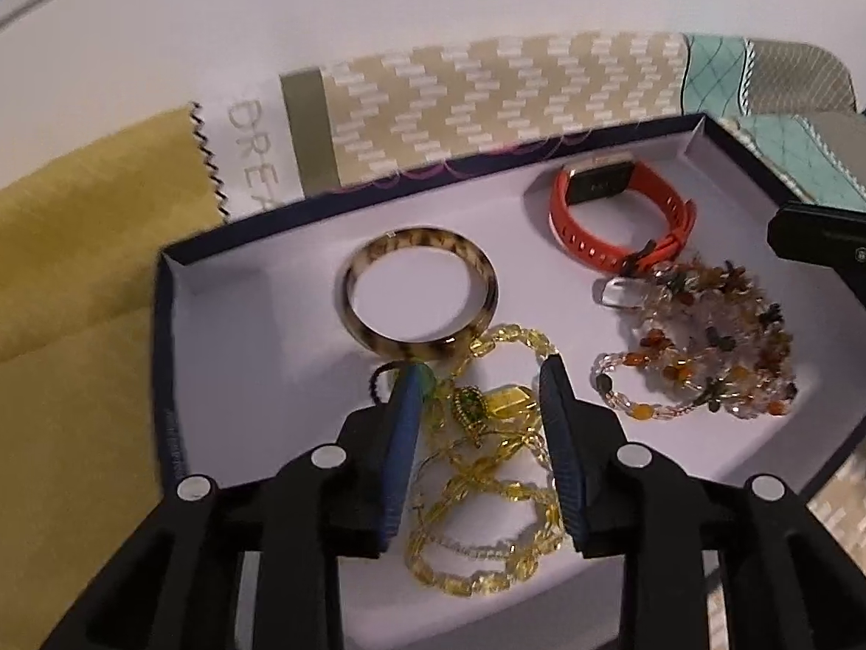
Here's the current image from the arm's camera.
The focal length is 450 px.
To grasp the orange watch at (597,178), the gripper must open about 6.4cm.
In the depth comparison of the orange watch at (597,178) and the shallow dark-rimmed box at (261,371), the closer one is the shallow dark-rimmed box.
